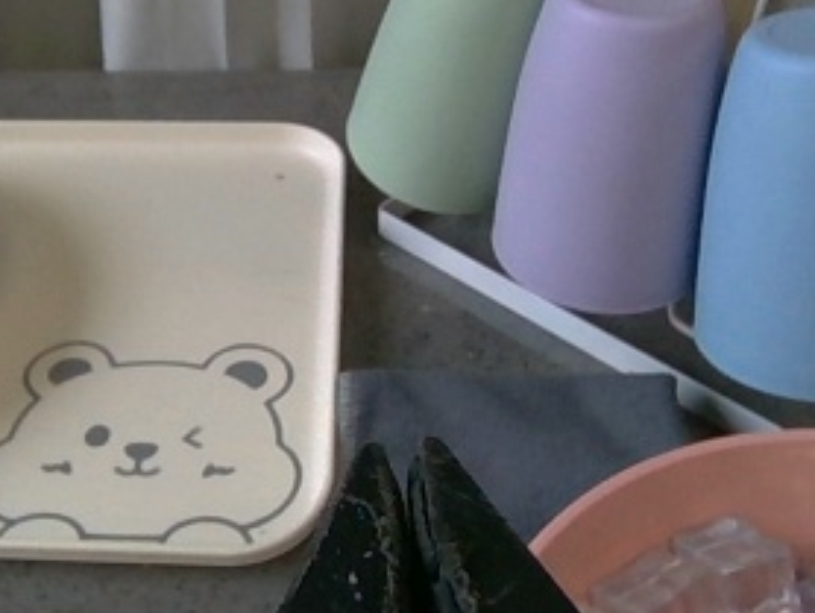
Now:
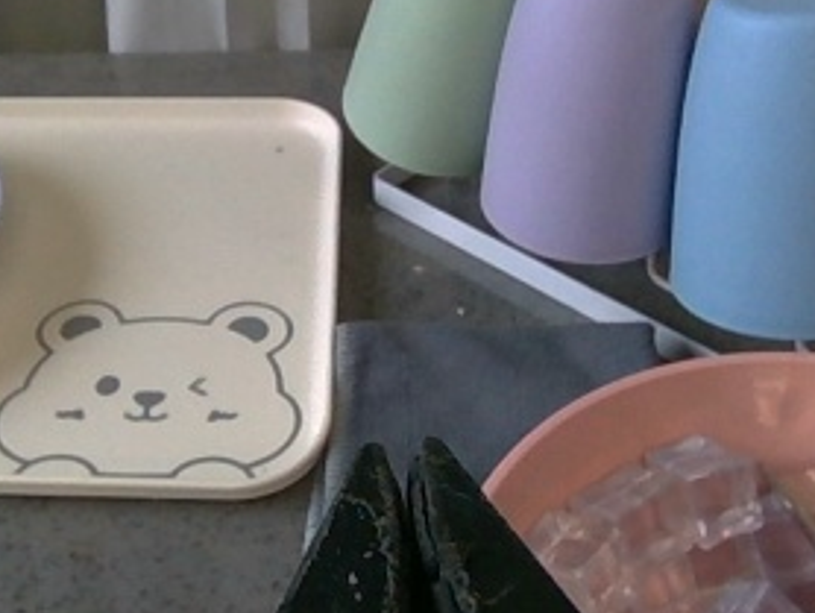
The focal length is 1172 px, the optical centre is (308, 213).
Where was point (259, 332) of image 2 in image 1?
[257, 378]
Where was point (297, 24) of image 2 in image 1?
[300, 42]
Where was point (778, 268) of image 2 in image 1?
[812, 326]
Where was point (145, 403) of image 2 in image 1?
[136, 455]
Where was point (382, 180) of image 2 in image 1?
[387, 212]
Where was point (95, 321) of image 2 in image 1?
[85, 364]
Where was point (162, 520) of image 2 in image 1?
[153, 587]
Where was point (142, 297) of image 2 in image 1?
[135, 339]
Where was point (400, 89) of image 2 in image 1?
[407, 123]
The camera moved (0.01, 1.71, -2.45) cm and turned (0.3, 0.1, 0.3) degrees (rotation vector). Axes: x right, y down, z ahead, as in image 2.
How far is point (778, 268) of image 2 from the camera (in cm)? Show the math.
In image 1: (812, 326)
Lens distortion: small
Without the rotation = (812, 326) rotated by (-0.3, -0.1, -0.3) degrees = (810, 329)
Parallax in y = 329 - 268 = 61 px
Pixels from centre = 329 - 213 = 116 px
Depth = (focal length * move down - pixels from centre * move ahead) / parallax = (1172 * 1.71 - 116 * (-2.45)) / 61 = (2004.12 - (-284.2)) / 61 = 2288.32 / 61 = 37.5 cm
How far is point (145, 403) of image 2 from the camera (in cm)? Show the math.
In image 1: (136, 455)
Lens distortion: small
Without the rotation = (136, 455) rotated by (-0.3, -0.1, -0.3) degrees = (135, 462)
Parallax in y = 462 - 403 = 59 px
Pixels from centre = 462 - 213 = 249 px
Depth = (focal length * move down - pixels from centre * move ahead) / parallax = (1172 * 1.71 - 249 * (-2.45)) / 59 = (2004.12 - (-610.05)) / 59 = 2614.17 / 59 = 44.3 cm
